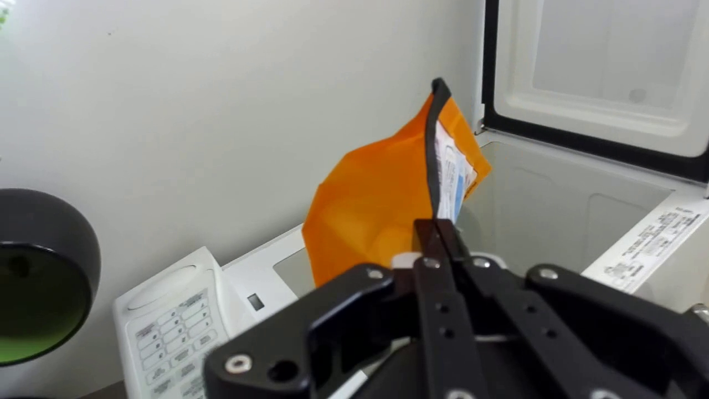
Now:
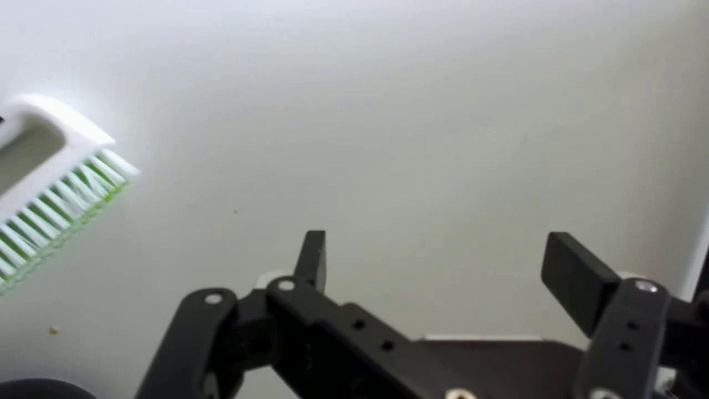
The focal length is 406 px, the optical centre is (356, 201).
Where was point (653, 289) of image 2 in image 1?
on the gripper
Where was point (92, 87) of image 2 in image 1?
out of view
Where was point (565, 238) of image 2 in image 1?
on the gripper
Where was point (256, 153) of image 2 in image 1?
out of view
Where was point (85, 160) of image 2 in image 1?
out of view
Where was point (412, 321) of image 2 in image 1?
[291, 106]
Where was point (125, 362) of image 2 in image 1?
[77, 177]
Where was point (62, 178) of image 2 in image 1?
out of view
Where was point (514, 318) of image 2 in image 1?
[368, 91]
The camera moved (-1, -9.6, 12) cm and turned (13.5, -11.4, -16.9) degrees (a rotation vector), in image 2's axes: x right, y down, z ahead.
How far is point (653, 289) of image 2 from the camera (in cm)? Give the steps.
In image 1: it moves with the camera, so can't triangulate
Depth by eye ≈ 11.3 cm
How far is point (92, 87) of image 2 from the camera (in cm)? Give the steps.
In image 1: out of view, so can't triangulate
Depth by eye ≈ 21.1 cm
